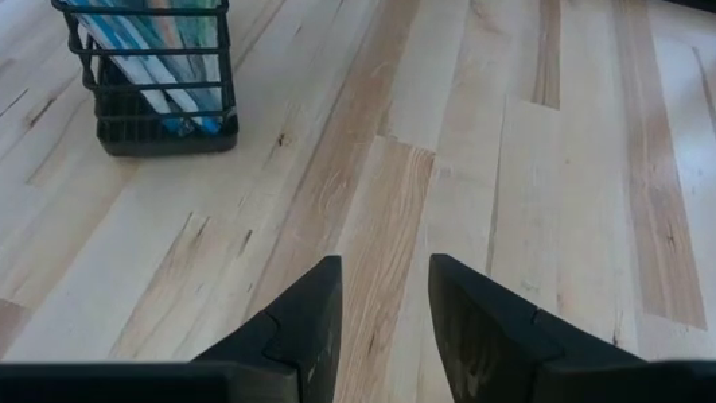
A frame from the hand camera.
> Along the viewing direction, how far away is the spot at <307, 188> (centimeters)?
It's 27.3 cm away.
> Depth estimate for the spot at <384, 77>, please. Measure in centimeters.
It's about 33.7 cm away.
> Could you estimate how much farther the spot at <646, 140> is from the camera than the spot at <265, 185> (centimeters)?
6.6 cm, approximately.
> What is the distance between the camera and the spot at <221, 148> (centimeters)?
I'd say 27.7 cm.
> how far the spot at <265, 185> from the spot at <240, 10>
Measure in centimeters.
Straight line: 17.9 cm.
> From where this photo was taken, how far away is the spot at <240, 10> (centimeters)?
35.9 cm from the camera.
